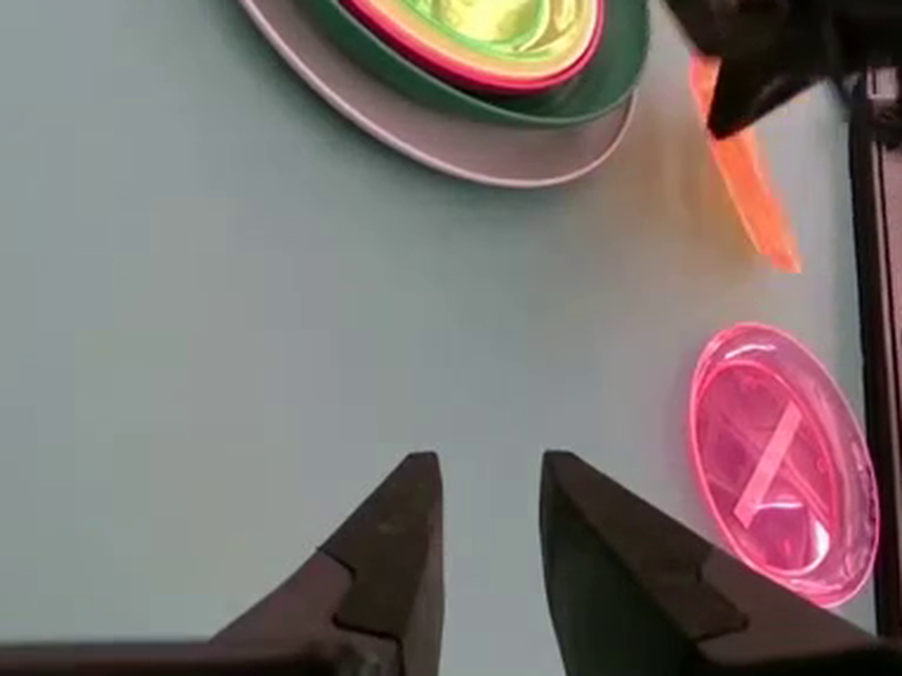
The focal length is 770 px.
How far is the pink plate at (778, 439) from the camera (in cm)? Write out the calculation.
Actual size: about 15.8 cm
Opposite edges: (719, 337), (848, 596)
Size in the image = sqrt((848 - 719)^2 + (596 - 337)^2) = 289 px
Distance from the camera = focal length * actual size / size in the image = 770 * 15.8 / 289 = 42.1 cm
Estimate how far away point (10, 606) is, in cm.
21.7
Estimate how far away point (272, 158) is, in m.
0.312
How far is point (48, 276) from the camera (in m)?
0.251
